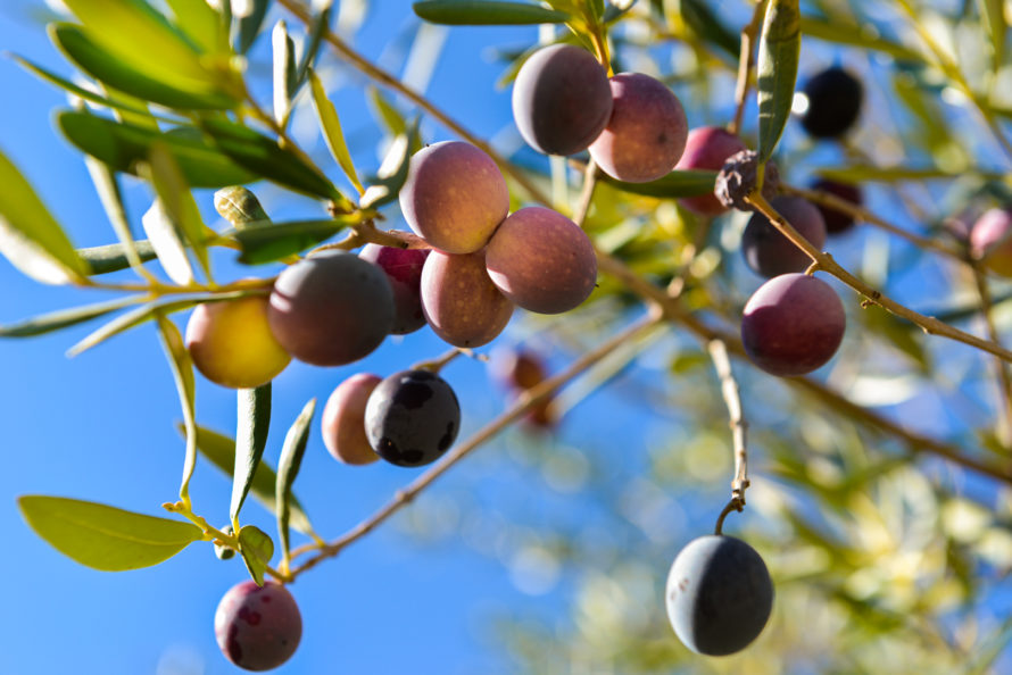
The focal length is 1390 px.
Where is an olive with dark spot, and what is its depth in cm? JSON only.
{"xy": [719, 594], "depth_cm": 22.3}
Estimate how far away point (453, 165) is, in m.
0.21
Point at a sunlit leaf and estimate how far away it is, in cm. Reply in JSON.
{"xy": [139, 147], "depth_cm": 18.9}
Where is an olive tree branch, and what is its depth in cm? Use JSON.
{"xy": [479, 439], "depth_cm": 25.9}
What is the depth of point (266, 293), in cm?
20.2
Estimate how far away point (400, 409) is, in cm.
22.9
